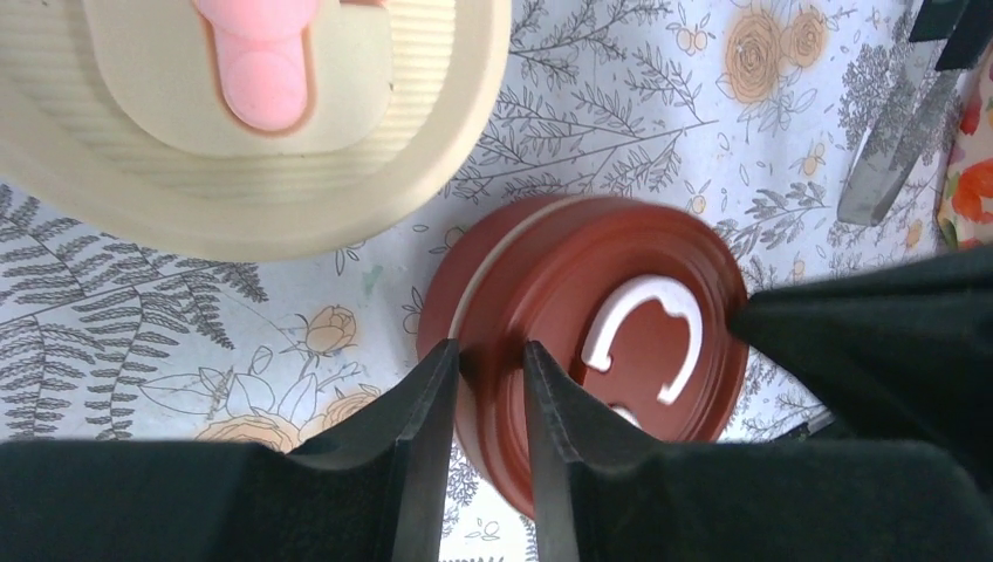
distance from camera to the cream-lidded bowl near (280, 204): 11.0cm.
fingertip distance (the red-lidded bowl near (567, 274)): 3.1cm.
the cream-lidded bowl near (280, 204) left/right from fingers: 4.6cm left.
